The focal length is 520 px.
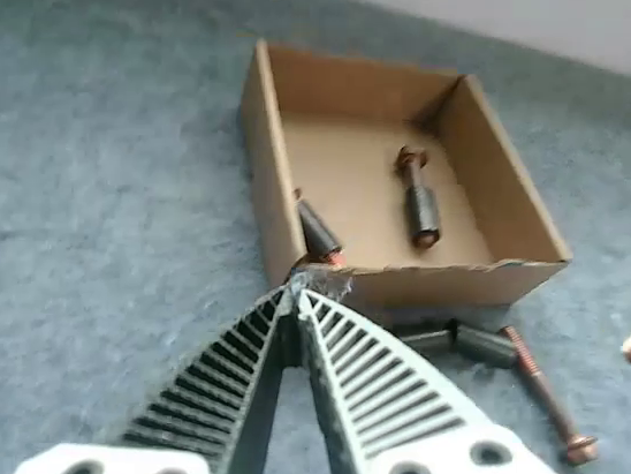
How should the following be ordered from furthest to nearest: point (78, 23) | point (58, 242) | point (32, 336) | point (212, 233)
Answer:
1. point (78, 23)
2. point (212, 233)
3. point (58, 242)
4. point (32, 336)

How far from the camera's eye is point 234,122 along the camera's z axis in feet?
1.075

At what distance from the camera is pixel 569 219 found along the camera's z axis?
1.199 feet

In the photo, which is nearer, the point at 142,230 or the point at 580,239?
the point at 142,230

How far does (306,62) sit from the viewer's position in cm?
31.5

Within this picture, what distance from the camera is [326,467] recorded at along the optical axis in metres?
0.224

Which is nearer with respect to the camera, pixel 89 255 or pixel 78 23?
pixel 89 255

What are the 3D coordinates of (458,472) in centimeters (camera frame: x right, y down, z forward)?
(2.0, 3.3, 7.3)

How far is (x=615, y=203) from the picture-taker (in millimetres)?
393

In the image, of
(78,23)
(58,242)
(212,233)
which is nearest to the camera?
(58,242)

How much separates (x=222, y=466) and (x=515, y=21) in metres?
0.506

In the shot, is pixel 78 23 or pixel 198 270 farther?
pixel 78 23

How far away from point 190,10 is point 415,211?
0.739ft

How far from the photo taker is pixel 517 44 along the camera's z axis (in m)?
0.497

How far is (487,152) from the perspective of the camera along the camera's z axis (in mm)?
328

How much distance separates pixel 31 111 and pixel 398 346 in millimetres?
267

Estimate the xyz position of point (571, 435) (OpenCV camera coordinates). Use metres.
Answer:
(0.126, 0.098, 0.258)

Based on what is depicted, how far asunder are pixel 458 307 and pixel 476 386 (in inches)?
1.73

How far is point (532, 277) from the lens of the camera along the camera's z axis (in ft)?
0.885

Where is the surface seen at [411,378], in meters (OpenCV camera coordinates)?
(0.018, 0.026, 0.096)

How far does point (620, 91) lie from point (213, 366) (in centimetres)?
53.9

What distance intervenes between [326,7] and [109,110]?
0.220 meters

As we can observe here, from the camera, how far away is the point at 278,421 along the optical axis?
230 mm
